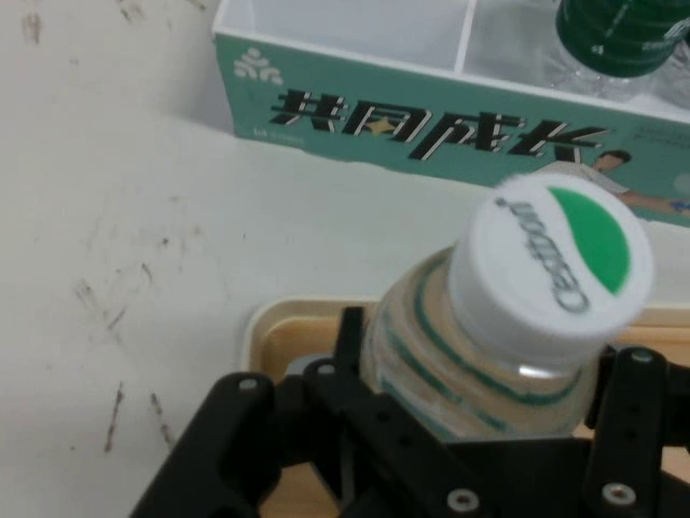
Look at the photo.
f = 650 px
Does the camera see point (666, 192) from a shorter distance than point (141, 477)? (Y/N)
N
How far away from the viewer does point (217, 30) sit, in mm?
Roughly 265 mm
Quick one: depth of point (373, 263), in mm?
Roughly 317 mm
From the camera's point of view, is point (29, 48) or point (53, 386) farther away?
Point (29, 48)
